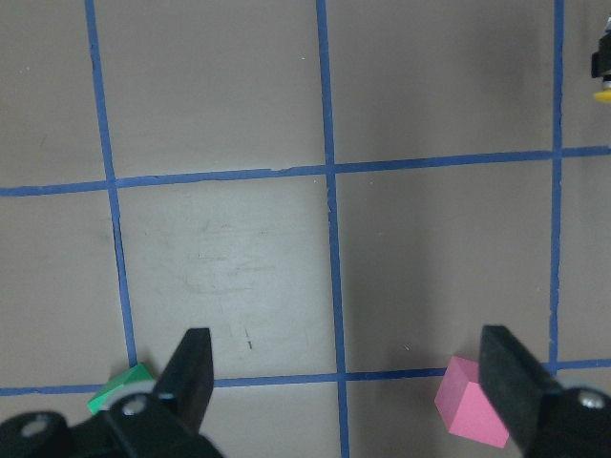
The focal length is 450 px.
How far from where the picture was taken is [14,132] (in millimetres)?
477

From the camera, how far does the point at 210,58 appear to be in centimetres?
46.2

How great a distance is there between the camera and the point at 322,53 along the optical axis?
459 millimetres

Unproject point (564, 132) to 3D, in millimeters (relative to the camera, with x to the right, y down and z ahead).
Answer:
(263, -100, 465)

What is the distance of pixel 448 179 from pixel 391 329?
17.6 centimetres

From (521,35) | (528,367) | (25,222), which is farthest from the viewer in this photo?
(25,222)

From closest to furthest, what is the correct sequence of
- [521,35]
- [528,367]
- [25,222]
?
[528,367] < [521,35] < [25,222]

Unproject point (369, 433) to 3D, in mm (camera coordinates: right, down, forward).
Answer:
(66, 241, 520)

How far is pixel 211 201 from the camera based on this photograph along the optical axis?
0.48m

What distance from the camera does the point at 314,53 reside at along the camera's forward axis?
1.507 ft

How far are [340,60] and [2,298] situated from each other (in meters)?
0.46

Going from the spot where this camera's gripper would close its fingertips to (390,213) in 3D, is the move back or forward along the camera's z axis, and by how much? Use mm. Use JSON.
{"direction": "forward", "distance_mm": 323}

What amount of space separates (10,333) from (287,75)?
0.43 metres

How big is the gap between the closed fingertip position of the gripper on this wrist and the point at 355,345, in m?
0.36

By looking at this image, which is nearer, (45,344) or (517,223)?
(517,223)

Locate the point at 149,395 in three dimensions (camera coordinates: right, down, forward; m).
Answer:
(-0.038, 0.040, 0.105)

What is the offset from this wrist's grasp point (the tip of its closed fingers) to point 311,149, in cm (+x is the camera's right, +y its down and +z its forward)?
(-1.3, -12.2, 31.5)

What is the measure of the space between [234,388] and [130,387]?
0.11m

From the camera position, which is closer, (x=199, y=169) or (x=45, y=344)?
(x=199, y=169)

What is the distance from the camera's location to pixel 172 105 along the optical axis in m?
0.47

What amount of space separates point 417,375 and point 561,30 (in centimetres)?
39.7

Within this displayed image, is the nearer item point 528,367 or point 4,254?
point 528,367

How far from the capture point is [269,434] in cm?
52.3

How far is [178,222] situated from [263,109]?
0.504 ft

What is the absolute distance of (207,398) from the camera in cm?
13.8

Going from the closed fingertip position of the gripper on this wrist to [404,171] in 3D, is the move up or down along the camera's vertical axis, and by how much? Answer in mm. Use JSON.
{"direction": "up", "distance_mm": 98}

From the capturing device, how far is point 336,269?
493 mm
